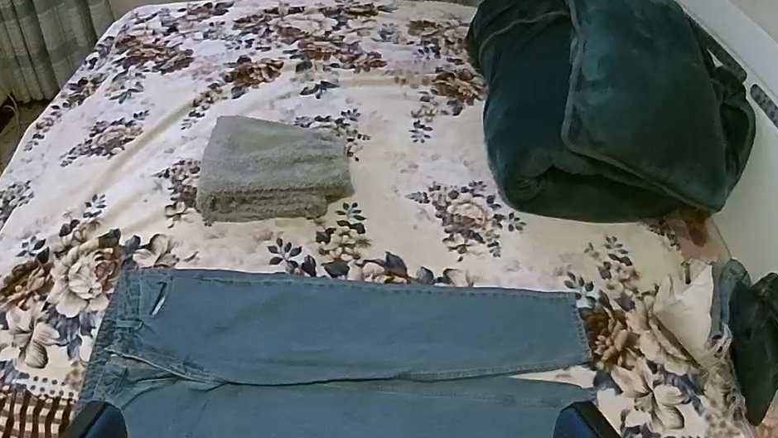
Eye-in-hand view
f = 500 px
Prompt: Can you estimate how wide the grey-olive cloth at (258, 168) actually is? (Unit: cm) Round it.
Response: 29 cm

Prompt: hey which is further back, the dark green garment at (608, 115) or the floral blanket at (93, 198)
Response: That would be the floral blanket.

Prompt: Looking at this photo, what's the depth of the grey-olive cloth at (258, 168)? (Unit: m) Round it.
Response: Roughly 0.96 m.

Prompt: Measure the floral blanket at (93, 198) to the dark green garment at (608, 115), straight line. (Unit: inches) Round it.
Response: Estimated: 43 in.

